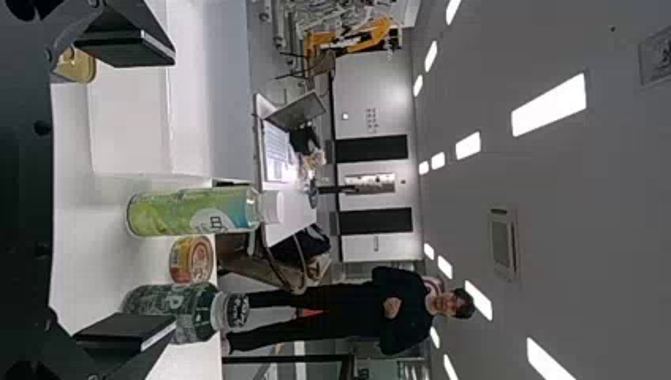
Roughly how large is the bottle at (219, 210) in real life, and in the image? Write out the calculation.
Physical size ≈ 18.0 cm
Edge pixels: (127, 215), (281, 207)
Size in pixels = √((281 − 127)² + (215 − 207)²) = 154 px
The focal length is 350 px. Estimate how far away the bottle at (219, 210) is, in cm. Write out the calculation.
Distance = focal length × physical size / size in pixels = 350 × 18.0 / 154 = 40.9 cm
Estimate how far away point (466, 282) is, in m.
5.88
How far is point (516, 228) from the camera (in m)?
3.75
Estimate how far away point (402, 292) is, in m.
2.25
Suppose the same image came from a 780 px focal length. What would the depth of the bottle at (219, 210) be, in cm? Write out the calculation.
Distance = focal length × physical size / size in pixels = 780 × 18.0 / 154 = 91.2 cm
